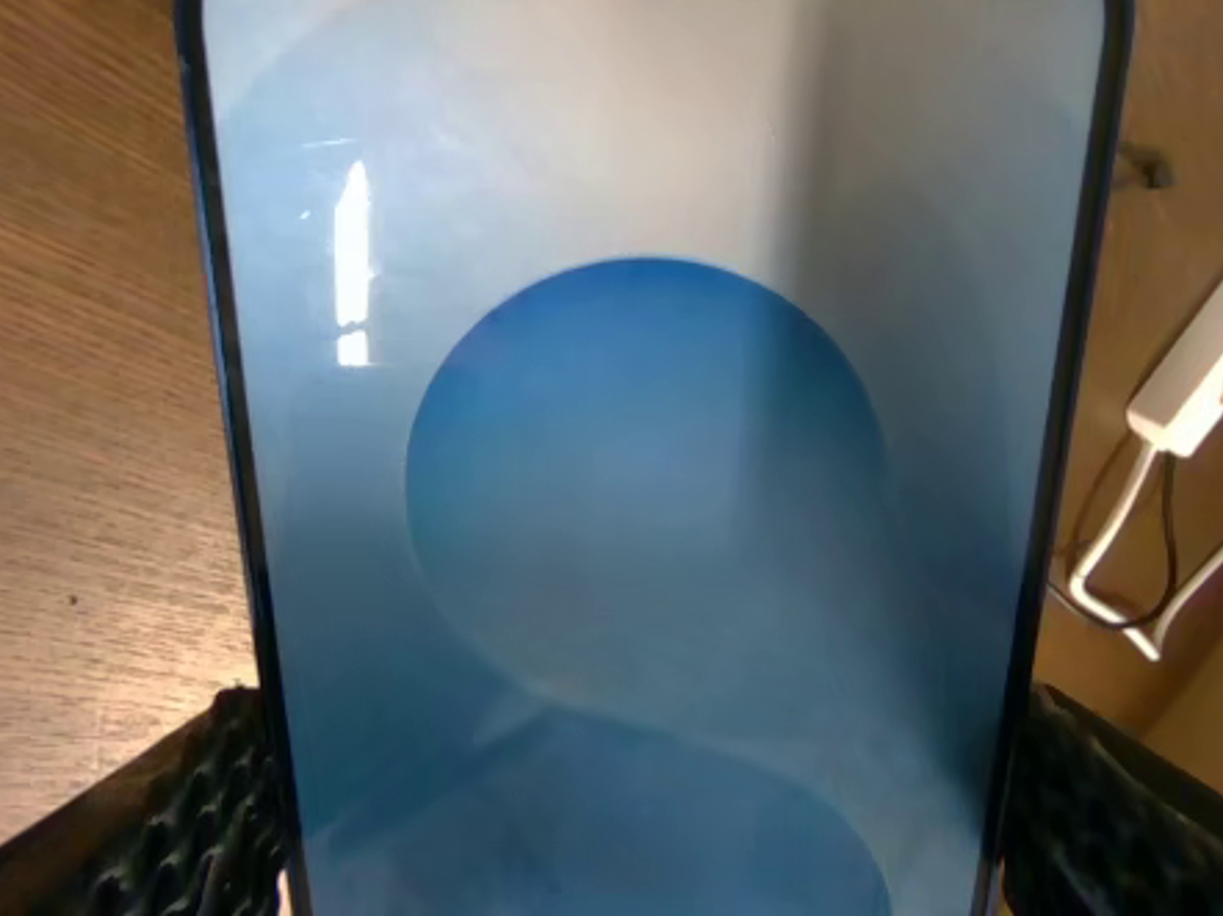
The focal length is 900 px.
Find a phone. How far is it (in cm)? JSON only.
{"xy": [654, 181], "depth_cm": 7.8}
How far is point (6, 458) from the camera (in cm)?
20.3
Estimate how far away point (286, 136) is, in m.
0.074
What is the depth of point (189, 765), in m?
0.075
